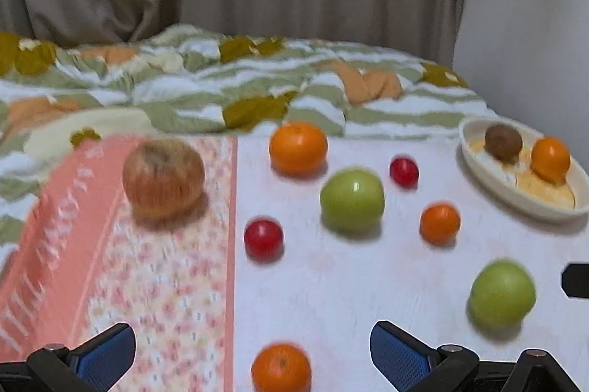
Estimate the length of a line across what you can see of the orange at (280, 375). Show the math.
Real size ≈ 3.5 cm
Opposite edges: (250, 375), (311, 375)
Size in pixels = 311 − 250 = 61 px
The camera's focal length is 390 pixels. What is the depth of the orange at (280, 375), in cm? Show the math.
Depth = focal length × real size / size in pixels = 390 × 3.5 / 61 = 22.4 cm
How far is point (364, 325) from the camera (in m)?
0.262
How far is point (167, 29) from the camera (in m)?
1.259
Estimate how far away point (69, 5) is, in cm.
109.7
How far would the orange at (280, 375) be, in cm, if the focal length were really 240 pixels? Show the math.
Depth = focal length × real size / size in pixels = 240 × 3.5 / 61 = 13.8 cm
